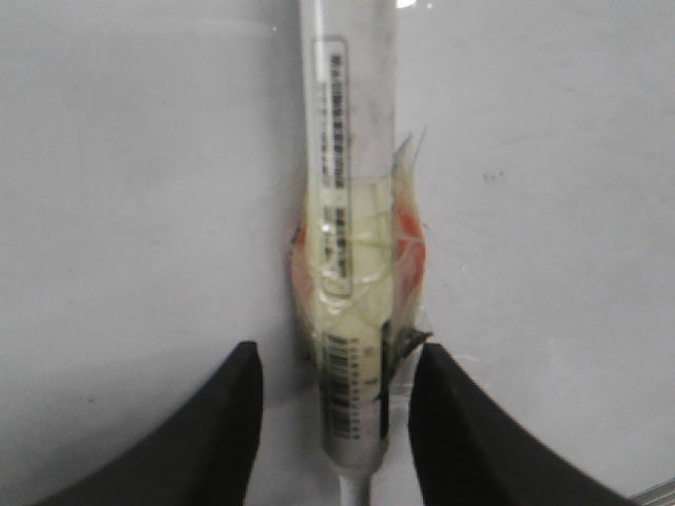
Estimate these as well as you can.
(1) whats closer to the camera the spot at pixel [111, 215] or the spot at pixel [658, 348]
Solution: the spot at pixel [111, 215]
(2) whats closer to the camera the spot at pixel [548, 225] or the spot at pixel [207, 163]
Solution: the spot at pixel [207, 163]
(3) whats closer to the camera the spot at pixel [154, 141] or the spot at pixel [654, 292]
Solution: the spot at pixel [154, 141]
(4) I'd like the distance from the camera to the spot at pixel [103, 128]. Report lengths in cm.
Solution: 10.3 centimeters
